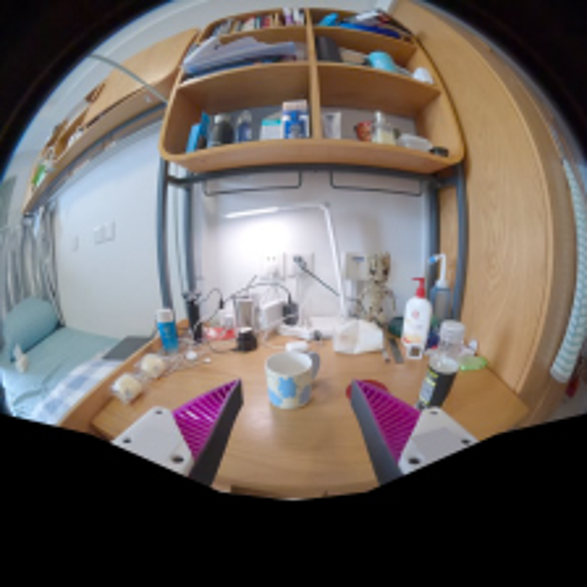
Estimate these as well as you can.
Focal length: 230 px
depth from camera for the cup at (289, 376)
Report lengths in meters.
0.356 m
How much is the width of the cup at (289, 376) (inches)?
3.0 in
